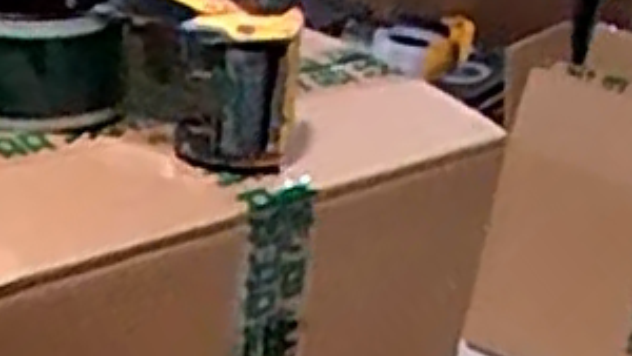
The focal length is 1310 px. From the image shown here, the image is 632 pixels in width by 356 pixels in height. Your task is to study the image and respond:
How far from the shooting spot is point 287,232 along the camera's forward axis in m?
0.60

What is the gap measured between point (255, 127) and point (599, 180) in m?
0.81

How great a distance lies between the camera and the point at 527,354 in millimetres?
1427

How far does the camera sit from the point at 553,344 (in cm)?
140.4

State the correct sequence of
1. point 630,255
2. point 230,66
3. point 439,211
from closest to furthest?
point 230,66 → point 439,211 → point 630,255

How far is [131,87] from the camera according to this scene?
60.1cm

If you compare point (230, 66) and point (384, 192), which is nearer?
point (230, 66)

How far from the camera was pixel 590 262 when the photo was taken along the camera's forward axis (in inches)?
53.14

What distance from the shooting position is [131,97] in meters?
0.60

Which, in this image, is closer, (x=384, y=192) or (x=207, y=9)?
(x=207, y=9)

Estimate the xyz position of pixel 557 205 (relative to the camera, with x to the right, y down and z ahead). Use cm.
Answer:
(25.4, 2.9, 139.2)

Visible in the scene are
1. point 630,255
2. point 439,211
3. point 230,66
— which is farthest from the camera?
point 630,255

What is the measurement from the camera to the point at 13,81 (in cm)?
60.9

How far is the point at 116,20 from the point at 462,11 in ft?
4.44

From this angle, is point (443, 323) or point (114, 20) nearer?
point (114, 20)

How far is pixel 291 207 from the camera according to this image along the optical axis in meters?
0.61

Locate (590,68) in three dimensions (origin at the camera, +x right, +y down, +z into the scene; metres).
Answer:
(0.290, -0.116, 1.387)

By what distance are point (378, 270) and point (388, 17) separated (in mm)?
1191

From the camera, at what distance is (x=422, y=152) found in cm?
73.6

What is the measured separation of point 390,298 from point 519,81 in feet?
2.21

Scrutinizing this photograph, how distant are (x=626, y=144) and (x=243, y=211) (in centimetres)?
83.2

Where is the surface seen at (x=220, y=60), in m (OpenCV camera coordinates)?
(-0.043, -0.052, 0.579)

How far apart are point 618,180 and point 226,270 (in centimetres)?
81.8
